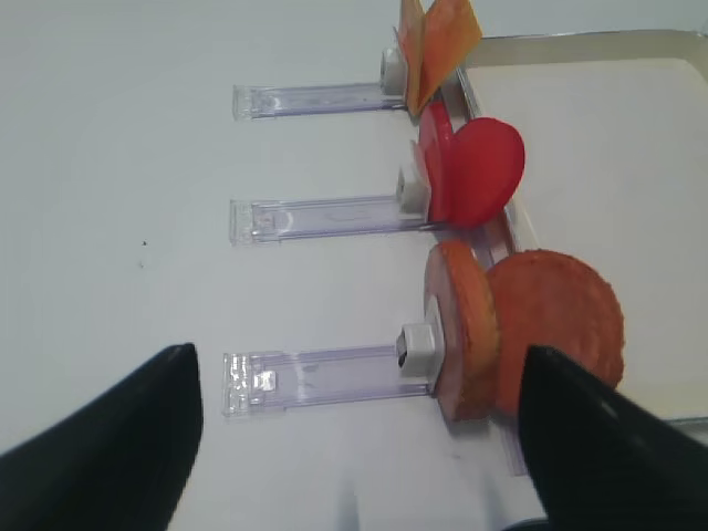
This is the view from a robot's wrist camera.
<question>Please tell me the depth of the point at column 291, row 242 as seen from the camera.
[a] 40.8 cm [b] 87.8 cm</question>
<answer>a</answer>
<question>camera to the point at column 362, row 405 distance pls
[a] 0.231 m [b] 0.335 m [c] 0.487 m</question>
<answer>b</answer>
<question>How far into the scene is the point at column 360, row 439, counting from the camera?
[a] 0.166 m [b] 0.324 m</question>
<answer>b</answer>
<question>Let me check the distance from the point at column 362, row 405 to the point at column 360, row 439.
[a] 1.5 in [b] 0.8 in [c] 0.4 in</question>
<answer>b</answer>
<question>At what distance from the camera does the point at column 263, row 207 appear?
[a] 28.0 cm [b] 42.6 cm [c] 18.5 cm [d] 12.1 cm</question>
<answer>b</answer>
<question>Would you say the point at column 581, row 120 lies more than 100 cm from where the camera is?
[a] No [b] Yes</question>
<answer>a</answer>
